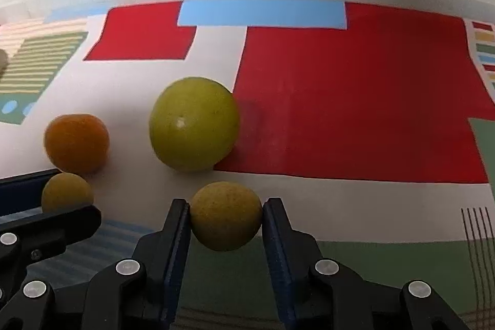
Should the operator aim the camera further left or right to push the orange fruit at column 77, row 141 out of the frame sooner?

right

Passing an item from the spot of the large green fruit at column 194, row 118 to the spot of the orange fruit at column 77, row 141, which image direction does it move: right or left?

left

